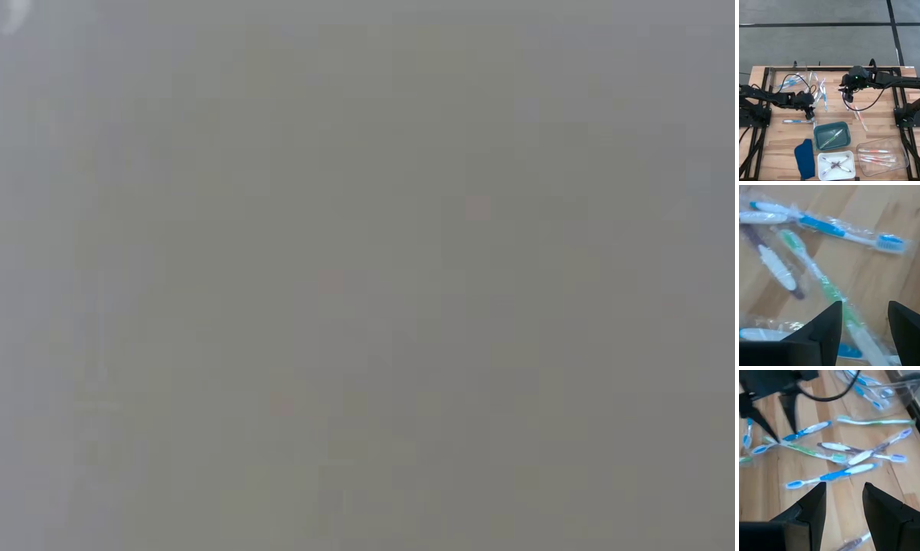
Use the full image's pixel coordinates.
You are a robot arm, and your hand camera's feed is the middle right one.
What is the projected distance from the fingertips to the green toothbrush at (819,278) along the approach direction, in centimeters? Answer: 5.9 cm
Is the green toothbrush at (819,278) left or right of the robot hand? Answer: left
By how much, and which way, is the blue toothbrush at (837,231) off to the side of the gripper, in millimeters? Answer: left: 28 mm
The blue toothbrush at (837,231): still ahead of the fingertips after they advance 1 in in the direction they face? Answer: yes
